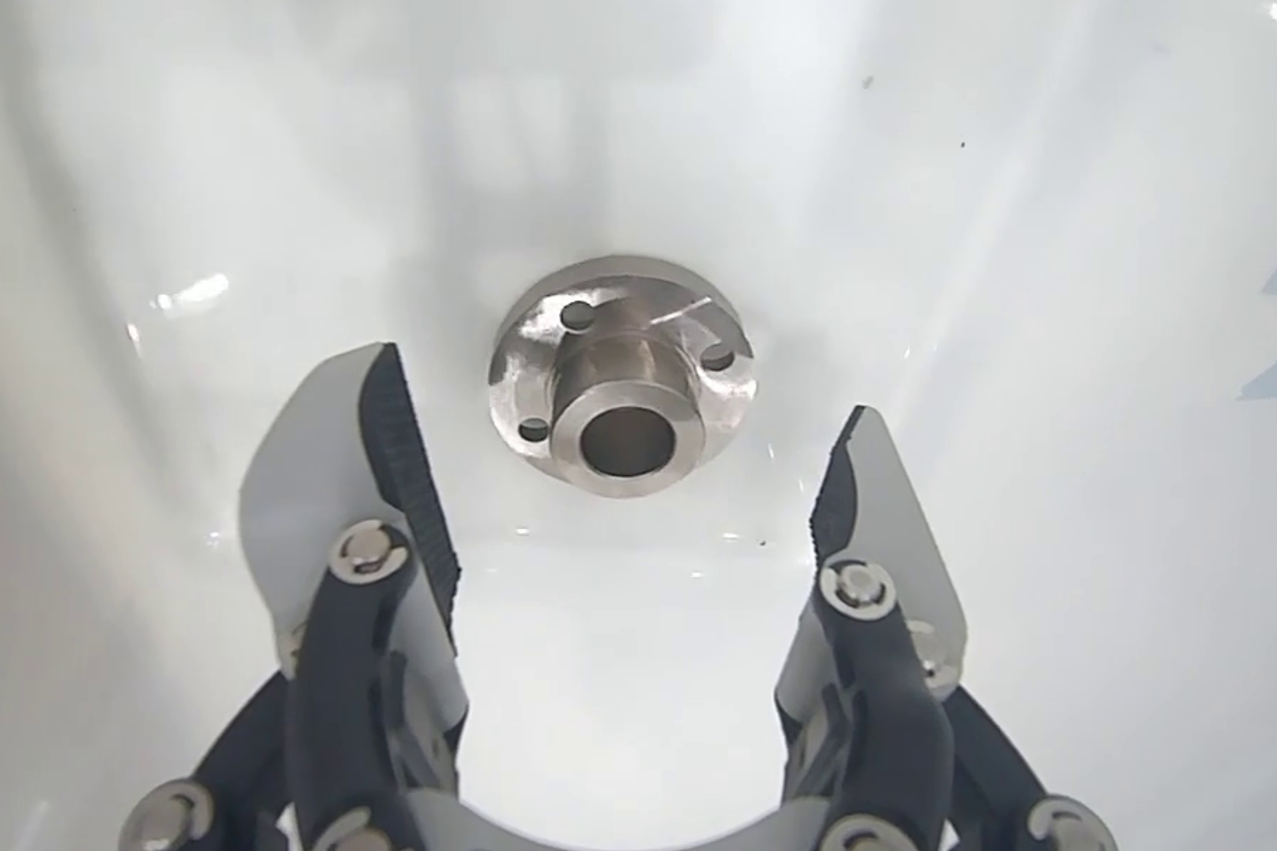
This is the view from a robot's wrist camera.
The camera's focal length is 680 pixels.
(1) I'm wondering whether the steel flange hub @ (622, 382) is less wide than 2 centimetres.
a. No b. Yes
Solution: a. No
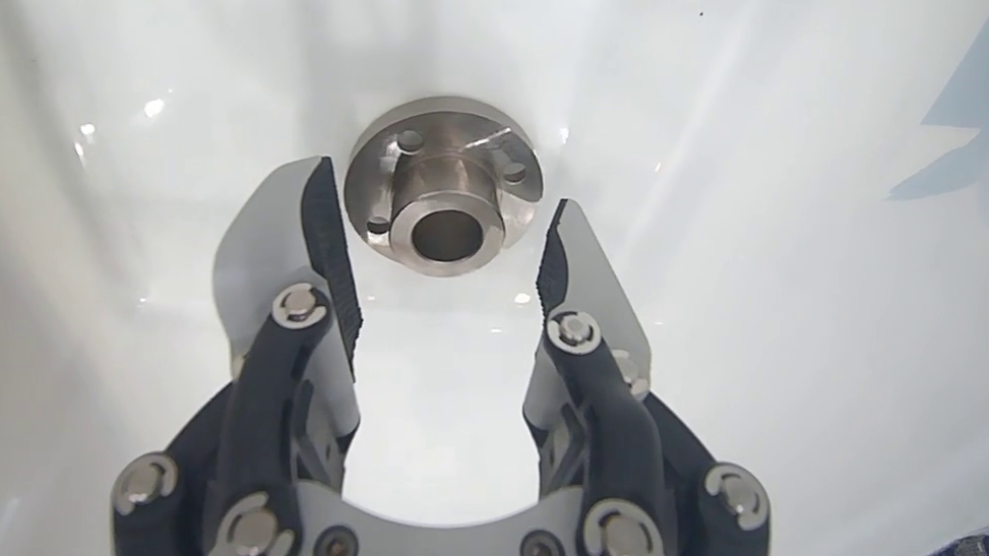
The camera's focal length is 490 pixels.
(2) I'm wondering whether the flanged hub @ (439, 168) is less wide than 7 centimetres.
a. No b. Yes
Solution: b. Yes
